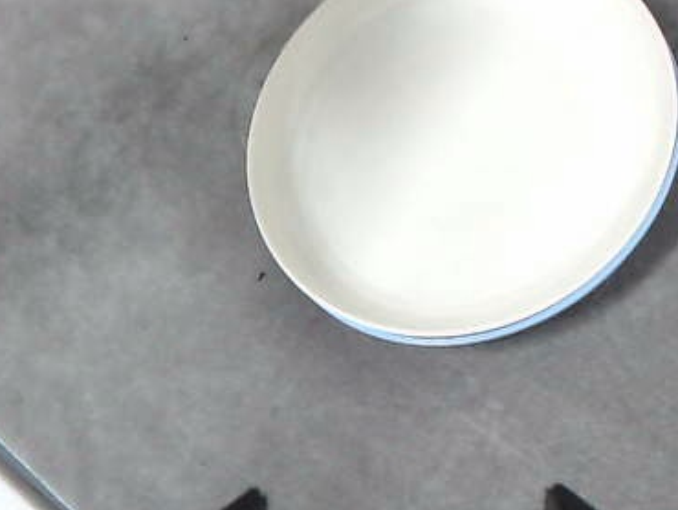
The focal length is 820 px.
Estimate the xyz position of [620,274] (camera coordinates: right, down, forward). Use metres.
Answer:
(0.122, 0.008, 0.353)

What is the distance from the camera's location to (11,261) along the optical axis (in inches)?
20.30

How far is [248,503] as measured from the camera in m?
0.116

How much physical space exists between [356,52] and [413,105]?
50 mm

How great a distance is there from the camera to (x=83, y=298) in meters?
0.480

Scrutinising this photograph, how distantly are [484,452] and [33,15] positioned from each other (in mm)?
450

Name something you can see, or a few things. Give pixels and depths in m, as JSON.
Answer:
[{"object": "blue plate", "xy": [662, 191], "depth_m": 0.335}, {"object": "white plate", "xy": [464, 127], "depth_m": 0.411}]

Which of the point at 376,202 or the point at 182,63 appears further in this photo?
the point at 182,63

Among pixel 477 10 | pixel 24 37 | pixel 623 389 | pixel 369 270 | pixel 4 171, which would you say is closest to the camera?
pixel 623 389

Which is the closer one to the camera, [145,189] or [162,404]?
[162,404]

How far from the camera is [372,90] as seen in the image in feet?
1.460

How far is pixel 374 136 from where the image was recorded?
0.433 metres

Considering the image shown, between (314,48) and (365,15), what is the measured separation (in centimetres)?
3.3

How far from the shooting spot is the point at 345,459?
0.373 m

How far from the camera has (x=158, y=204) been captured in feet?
1.594

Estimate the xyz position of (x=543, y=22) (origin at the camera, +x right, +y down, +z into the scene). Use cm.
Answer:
(10.0, -11.3, 40.8)

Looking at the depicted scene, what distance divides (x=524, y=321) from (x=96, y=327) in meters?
0.246

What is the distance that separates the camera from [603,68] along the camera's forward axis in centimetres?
38.2
